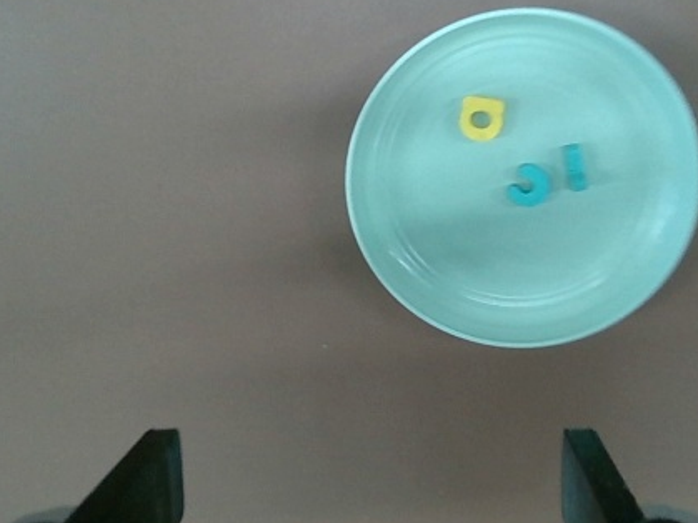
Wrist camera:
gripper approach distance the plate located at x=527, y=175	8.5 in
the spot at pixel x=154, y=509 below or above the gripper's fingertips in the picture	Below
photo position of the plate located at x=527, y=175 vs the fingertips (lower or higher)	Higher
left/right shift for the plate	Right 2.9 in
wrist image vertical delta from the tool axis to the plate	Up 2.2 in
